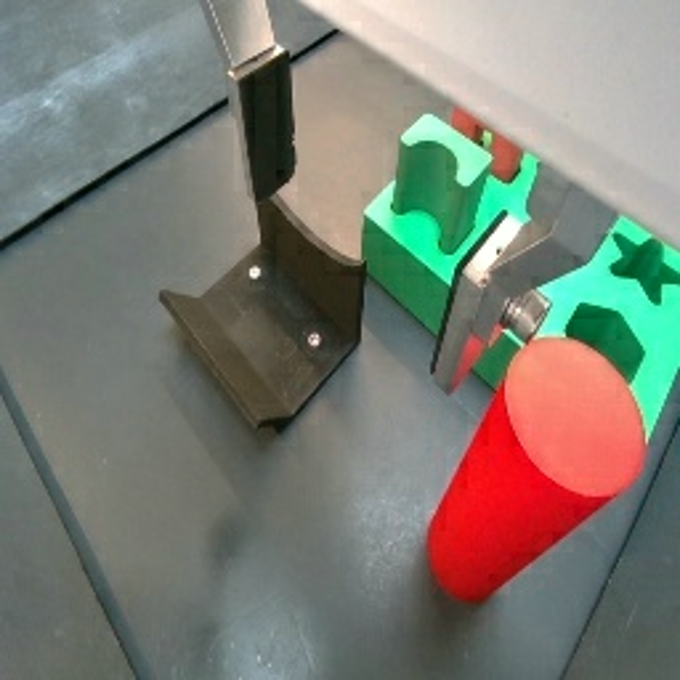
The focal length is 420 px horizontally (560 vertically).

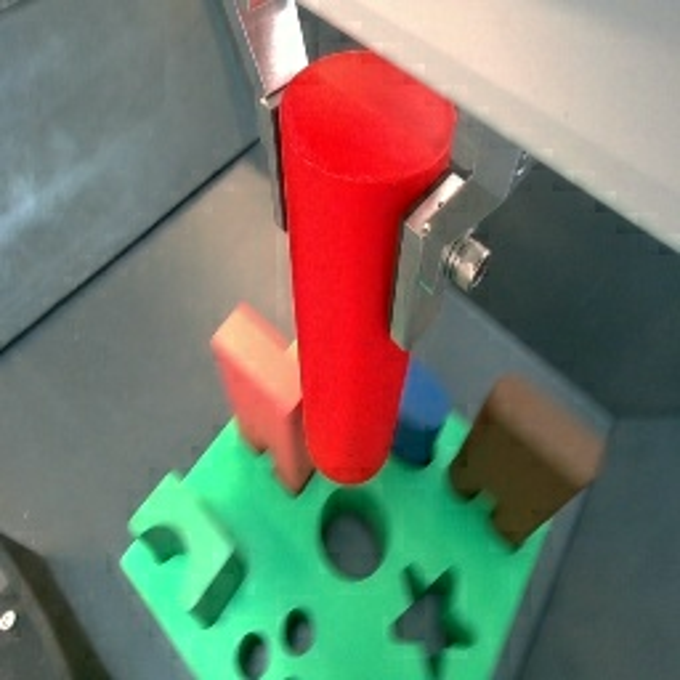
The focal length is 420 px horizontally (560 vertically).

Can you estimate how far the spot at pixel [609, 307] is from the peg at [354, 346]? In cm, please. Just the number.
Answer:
32.1
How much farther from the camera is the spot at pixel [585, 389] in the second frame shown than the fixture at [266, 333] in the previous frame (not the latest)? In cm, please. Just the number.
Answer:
7.1
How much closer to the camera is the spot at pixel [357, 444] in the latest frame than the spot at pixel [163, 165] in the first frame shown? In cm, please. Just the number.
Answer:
24.7
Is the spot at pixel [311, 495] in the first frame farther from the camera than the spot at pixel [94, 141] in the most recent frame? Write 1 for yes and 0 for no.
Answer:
0
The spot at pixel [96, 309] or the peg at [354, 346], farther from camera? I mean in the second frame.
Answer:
spot at pixel [96, 309]
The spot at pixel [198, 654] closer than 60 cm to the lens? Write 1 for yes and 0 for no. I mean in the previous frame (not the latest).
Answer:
1
